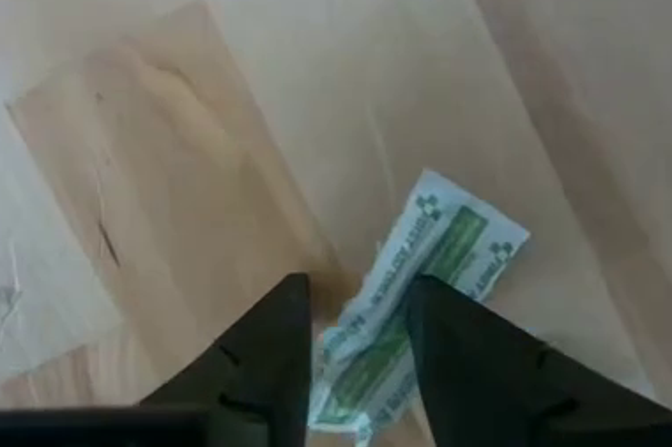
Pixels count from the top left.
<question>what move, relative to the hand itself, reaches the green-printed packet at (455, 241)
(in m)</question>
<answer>Right: 0.014 metres, up: 0.015 metres, back: 0.007 metres</answer>
